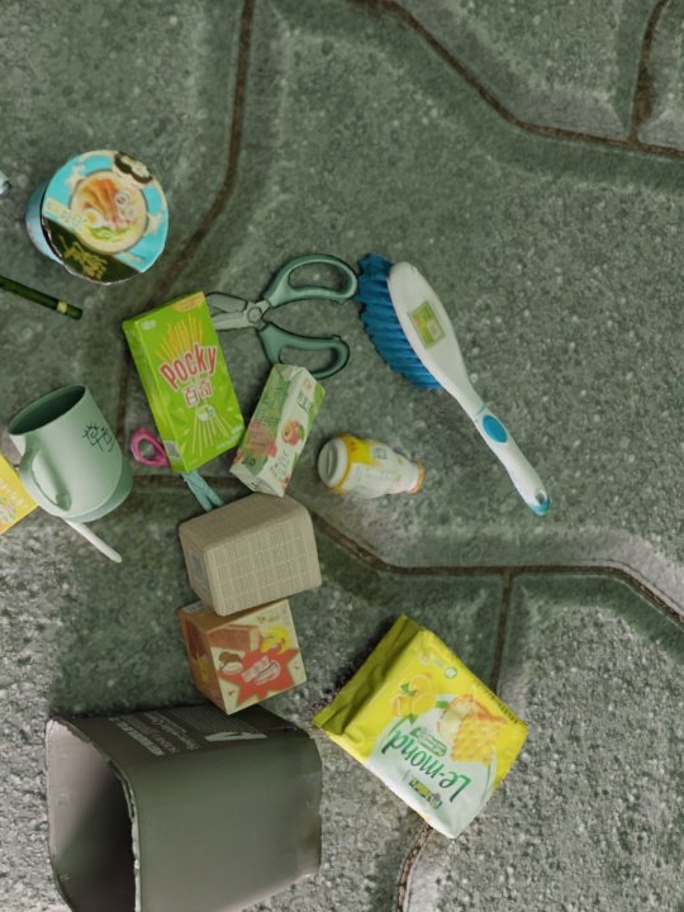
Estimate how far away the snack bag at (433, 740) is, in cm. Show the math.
Opposite edges: (361, 664), (499, 783)
True size parallel to the image plane ≈ 20.2 cm
Size in the image = √((499 − 361)² + (783 − 664)²) = 182 px
Focal length ≈ 1160 px
Distance = focal length × true size ÷ size in the image = 1160 × 20.2 ÷ 182 = 128.7 cm
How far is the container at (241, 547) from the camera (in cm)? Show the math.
Opposite edges: (186, 572), (314, 532)
True size parallel to the image plane ≈ 13.2 cm
Size in the image = √((314 − 186)² + (572 − 532)²) = 134 px
Distance = focal length × true size ÷ size in the image = 1160 × 13.2 ÷ 134 = 114.3 cm
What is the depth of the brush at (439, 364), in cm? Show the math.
Opposite edges: (378, 256), (533, 512)
True size parallel to the image plane ≈ 31.0 cm
Size in the image = √((533 − 378)² + (512 − 256)²) = 299 px
Distance = focal length × true size ÷ size in the image = 1160 × 31.0 ÷ 299 = 120.3 cm
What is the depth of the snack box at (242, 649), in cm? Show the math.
Opposite edges: (202, 602), (229, 714)
True size parallel to the image plane ≈ 11.6 cm
Size in the image = √((229 − 202)² + (714 − 602)²) = 115 px
Distance = focal length × true size ÷ size in the image = 1160 × 11.6 ÷ 115 = 117.0 cm
